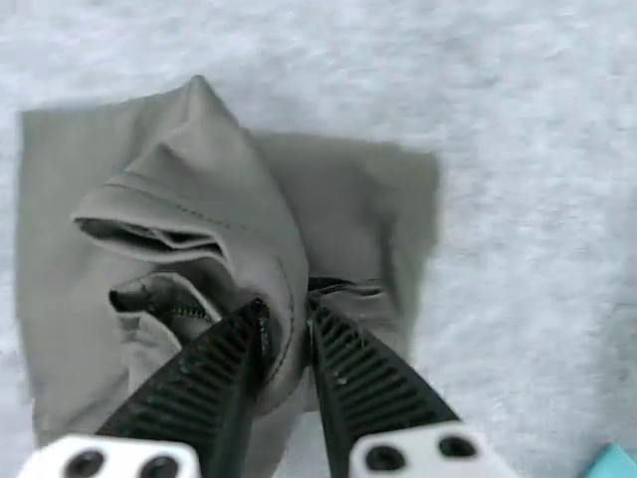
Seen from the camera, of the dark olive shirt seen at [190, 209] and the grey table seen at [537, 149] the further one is the grey table.
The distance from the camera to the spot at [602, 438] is 28 centimeters.
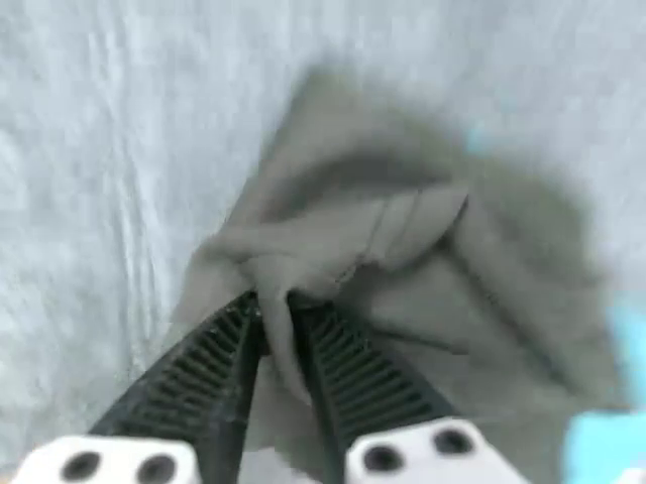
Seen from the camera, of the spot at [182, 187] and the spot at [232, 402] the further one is the spot at [182, 187].
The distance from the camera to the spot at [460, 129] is 20 centimeters.
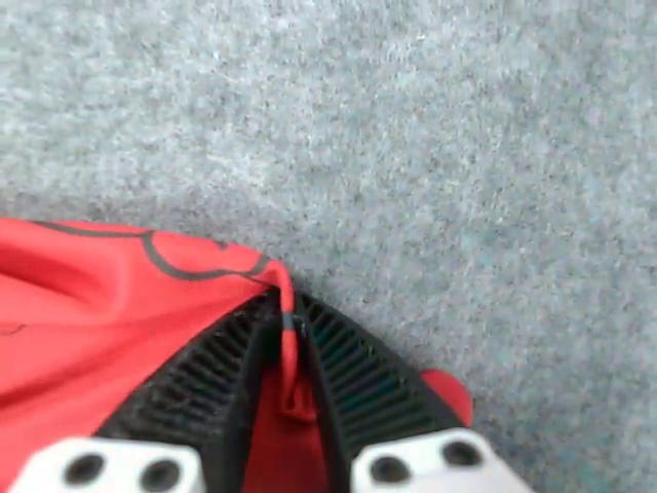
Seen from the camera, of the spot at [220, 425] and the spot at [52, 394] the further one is the spot at [52, 394].
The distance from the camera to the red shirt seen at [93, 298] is 12 centimeters.
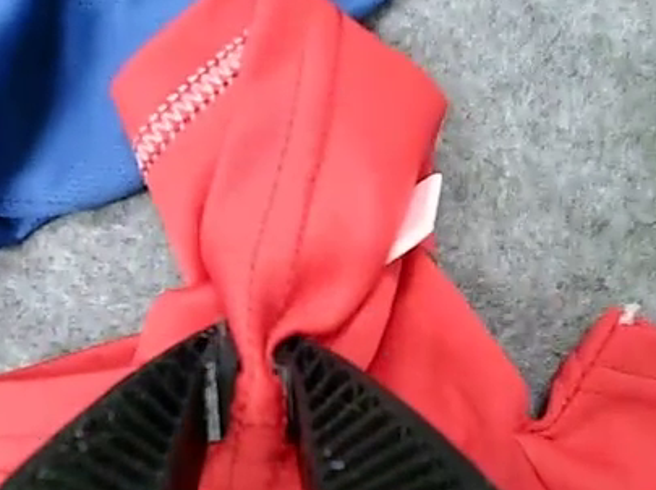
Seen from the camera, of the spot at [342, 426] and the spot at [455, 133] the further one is the spot at [455, 133].
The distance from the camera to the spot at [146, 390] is 11 centimeters.
